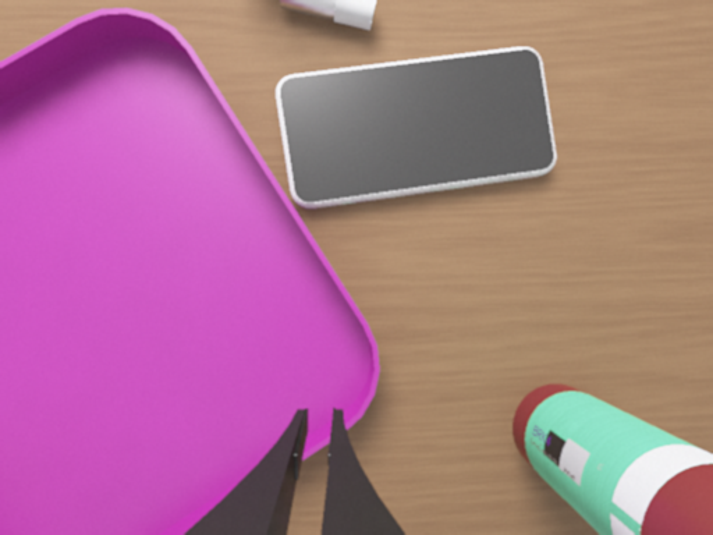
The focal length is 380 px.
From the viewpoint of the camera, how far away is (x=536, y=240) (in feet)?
0.719

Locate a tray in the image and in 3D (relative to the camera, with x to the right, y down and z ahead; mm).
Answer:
(151,290), at (-109, 12, 204)

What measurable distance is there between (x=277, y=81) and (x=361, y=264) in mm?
111

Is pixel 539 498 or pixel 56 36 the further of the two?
pixel 539 498

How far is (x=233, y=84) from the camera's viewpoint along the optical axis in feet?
0.690

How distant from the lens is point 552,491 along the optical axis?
218mm

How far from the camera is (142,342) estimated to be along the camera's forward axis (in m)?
0.203

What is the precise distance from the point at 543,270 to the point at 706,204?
0.349 feet

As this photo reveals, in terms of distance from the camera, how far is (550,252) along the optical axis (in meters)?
0.220

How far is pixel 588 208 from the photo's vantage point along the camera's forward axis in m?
0.221

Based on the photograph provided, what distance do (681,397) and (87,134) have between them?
364mm

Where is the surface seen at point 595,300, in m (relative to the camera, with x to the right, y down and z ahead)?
(0.138, 0.019, 0.221)

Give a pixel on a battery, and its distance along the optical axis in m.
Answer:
(336, 10), 0.202 m

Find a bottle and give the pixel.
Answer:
[614,464]

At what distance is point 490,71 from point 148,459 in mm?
279

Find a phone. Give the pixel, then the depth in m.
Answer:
(415, 127), 0.207 m

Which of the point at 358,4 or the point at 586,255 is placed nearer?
the point at 358,4

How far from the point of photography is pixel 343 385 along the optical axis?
0.686ft

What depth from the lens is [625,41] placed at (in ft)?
0.733

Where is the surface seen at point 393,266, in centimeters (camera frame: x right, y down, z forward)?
(2.1, 0.0, 21.4)
